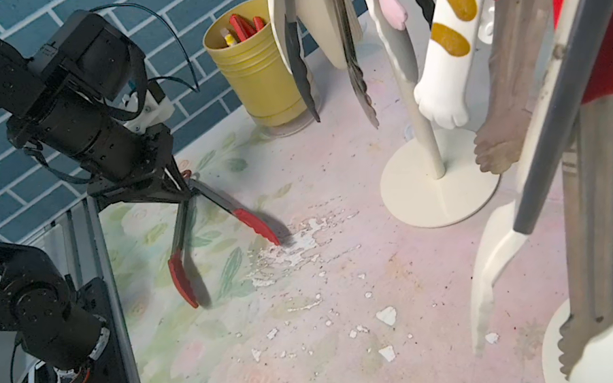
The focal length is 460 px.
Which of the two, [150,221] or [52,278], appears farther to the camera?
[150,221]

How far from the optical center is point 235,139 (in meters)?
0.752

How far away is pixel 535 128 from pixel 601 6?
3.9cm

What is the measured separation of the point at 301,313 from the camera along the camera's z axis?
49.5 cm

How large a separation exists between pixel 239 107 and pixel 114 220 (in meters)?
0.261

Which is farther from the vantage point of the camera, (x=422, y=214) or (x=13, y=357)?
(x=13, y=357)

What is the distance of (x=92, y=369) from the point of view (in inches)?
22.13

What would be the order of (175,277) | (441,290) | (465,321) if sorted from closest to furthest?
(465,321) < (441,290) < (175,277)

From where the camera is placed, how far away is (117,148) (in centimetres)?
50.8

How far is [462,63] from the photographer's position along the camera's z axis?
0.188m

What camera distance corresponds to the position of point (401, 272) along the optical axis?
1.549ft

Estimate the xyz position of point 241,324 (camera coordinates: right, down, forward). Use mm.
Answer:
(-67, 137, 523)

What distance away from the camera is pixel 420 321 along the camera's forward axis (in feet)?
1.415

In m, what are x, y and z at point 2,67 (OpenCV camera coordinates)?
(-0.251, -0.098, 0.412)

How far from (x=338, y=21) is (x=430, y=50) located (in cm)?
22.2

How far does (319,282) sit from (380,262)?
2.80 inches

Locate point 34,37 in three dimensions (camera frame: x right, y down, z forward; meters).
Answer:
(-0.378, -0.204, 0.687)

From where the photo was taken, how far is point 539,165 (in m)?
0.136

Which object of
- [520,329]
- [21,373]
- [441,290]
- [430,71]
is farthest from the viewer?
[21,373]

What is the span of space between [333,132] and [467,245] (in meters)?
0.272

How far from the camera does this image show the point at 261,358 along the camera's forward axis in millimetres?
484

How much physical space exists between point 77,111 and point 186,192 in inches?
6.49
